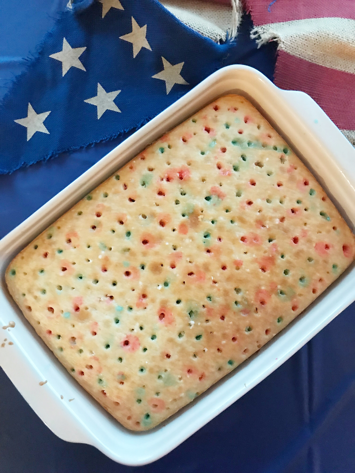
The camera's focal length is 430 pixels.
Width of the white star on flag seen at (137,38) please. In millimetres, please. 40
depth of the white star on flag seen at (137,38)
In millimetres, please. 492
